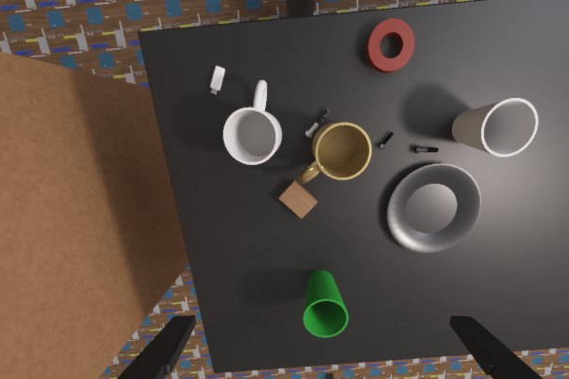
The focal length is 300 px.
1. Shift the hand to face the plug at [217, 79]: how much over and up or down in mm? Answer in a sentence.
In the plane perpendicular to the gripper's axis, the tool must move to align with the plug at [217, 79] by 128 mm left and 133 mm up.
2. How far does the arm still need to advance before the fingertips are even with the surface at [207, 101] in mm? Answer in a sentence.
The remaining forward travel before the fingers are even with the surface at [207, 101] is 386 mm.
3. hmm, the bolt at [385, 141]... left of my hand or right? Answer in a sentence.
To bring the tool in line with the bolt at [385, 141], nudge it right.
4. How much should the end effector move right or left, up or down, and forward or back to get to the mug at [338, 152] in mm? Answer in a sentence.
Seen from the gripper's frame, the fingertips reach the mug at [338, 152] by moving 51 mm right, 29 mm up and 382 mm forward.
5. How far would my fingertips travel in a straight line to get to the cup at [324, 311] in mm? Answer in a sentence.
From the fingertips, the distance to the cup at [324, 311] comes to 396 mm.
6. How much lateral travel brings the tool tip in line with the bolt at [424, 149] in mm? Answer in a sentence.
With respect to the gripper tips, the lateral displacement of the bolt at [424, 149] is 183 mm right.
